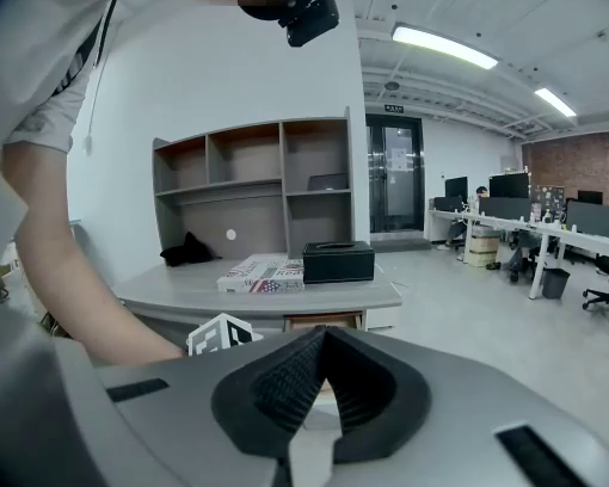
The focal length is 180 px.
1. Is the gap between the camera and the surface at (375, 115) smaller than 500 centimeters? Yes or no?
yes
